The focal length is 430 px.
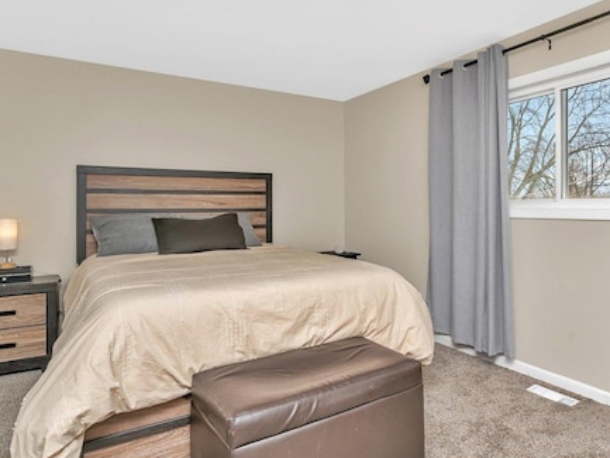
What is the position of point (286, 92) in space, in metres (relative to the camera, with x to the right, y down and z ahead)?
(-0.18, -1.46, 4.61)

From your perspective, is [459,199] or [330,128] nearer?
[459,199]

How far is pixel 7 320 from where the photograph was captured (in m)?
3.25

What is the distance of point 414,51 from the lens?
3250mm

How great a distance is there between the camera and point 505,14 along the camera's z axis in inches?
100

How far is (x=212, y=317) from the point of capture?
1.96 m

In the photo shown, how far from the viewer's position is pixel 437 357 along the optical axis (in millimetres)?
3271

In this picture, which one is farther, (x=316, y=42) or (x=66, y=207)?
(x=66, y=207)

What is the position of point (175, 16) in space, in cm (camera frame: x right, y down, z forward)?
(-81, -136, 280)

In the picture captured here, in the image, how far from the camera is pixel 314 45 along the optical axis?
3250 mm

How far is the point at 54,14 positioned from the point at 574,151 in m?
3.45

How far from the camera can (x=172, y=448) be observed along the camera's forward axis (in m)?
1.94

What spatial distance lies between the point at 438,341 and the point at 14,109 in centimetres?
386

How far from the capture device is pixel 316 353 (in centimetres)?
205

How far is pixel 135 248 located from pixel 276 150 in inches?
68.8

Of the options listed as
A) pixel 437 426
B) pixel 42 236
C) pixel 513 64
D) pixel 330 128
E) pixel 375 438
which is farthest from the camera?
pixel 330 128

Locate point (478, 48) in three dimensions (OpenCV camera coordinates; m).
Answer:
(1.31, -1.37, 3.09)

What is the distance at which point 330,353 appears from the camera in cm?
204

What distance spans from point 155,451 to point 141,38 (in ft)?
8.82

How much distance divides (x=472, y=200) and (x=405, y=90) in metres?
1.37

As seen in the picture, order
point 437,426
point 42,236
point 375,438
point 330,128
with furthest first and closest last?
point 330,128
point 42,236
point 437,426
point 375,438

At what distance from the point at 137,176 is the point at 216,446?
2.89m
